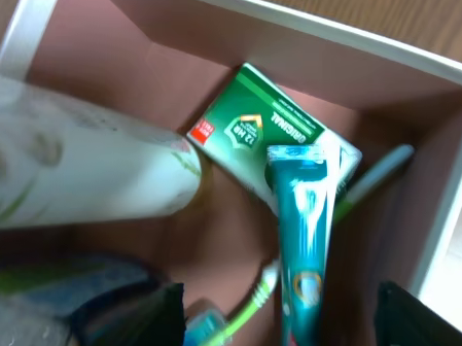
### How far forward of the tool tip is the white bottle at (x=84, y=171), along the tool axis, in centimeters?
Around 2.2 centimeters

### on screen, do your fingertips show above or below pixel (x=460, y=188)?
Below

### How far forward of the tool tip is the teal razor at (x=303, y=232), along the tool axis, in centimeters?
Around 5.3 centimeters

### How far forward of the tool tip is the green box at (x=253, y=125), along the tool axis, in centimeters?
Around 12.0 centimeters

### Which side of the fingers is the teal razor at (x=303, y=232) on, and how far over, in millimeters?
Right 15 millimeters

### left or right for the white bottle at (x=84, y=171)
Left

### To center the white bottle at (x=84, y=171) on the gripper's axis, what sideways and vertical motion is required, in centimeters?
Left 5.7 centimeters; up 3.0 centimeters

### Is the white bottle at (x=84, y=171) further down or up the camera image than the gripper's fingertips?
Up

